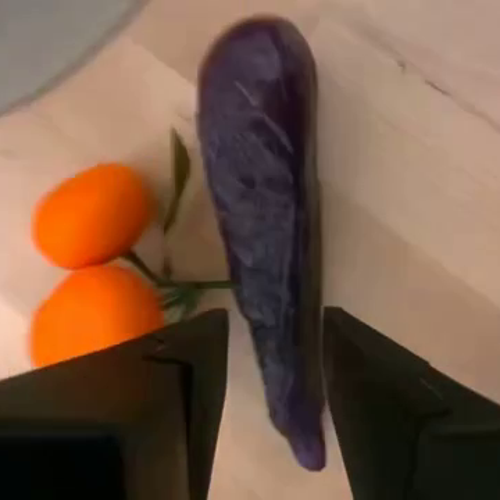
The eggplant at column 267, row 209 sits 3 cm from the gripper's fingertips.
